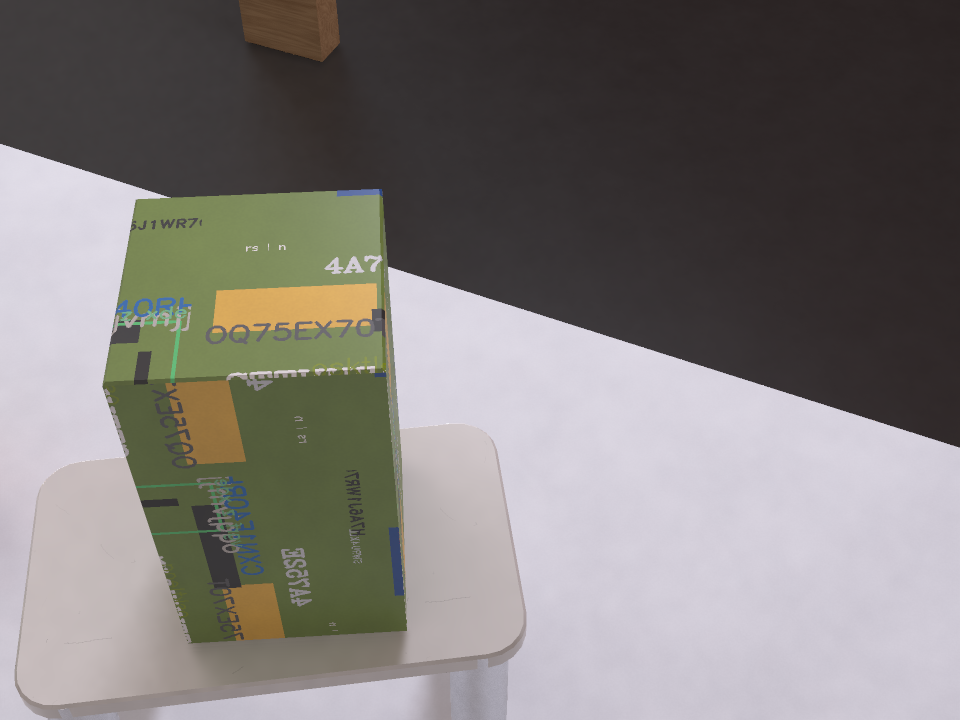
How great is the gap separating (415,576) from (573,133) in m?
1.734

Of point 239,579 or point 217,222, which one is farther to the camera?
point 239,579

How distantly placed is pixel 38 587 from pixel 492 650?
0.499 feet

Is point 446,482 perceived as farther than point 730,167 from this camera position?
No

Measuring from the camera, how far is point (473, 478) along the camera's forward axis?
0.450 metres

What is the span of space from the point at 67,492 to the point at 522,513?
0.225 metres

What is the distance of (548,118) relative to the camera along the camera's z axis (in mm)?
2117

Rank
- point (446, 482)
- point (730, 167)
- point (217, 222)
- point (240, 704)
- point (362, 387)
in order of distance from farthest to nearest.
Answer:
point (730, 167) → point (240, 704) → point (446, 482) → point (217, 222) → point (362, 387)

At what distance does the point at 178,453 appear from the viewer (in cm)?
33.4

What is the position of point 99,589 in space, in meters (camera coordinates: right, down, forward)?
(-0.126, 0.076, 0.419)

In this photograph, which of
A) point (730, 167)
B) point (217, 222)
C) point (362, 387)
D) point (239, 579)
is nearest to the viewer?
point (362, 387)

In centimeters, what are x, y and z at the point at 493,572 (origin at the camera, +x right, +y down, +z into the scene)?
(0.5, 7.1, 42.3)

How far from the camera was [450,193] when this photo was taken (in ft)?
6.516

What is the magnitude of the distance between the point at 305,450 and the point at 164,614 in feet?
0.367

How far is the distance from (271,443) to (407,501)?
0.117 m

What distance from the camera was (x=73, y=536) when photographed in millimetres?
433

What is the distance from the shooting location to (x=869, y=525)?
59.2 centimetres

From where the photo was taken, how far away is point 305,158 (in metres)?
2.045

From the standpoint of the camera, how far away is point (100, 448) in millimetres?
622

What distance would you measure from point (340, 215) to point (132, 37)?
2.082 m

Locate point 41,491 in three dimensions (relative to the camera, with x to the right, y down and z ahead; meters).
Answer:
(-0.155, 0.046, 0.446)

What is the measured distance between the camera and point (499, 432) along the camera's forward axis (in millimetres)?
629

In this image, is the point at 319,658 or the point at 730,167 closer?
the point at 319,658
